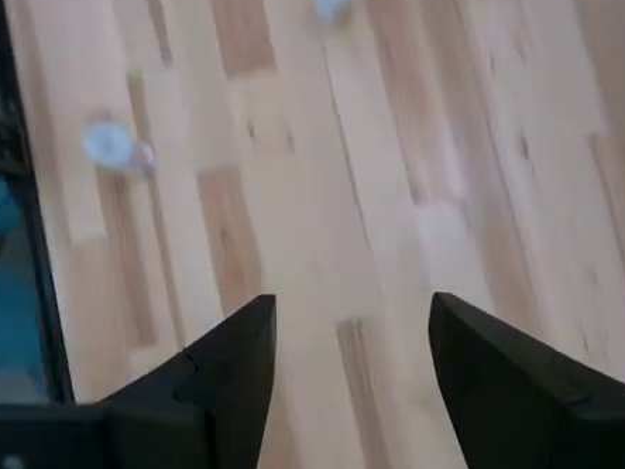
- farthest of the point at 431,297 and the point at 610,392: the point at 431,297
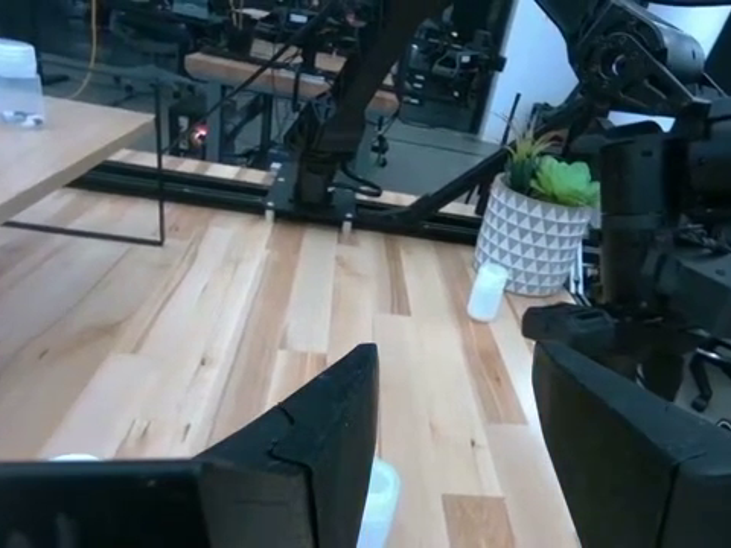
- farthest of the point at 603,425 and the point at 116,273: the point at 116,273
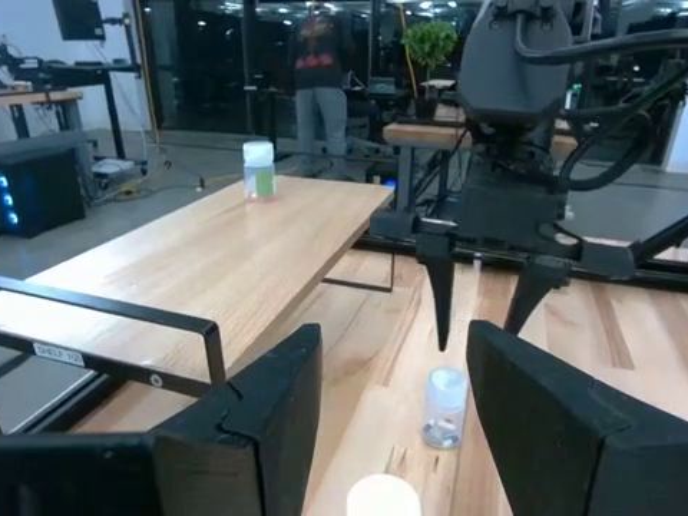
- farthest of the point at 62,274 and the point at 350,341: the point at 350,341
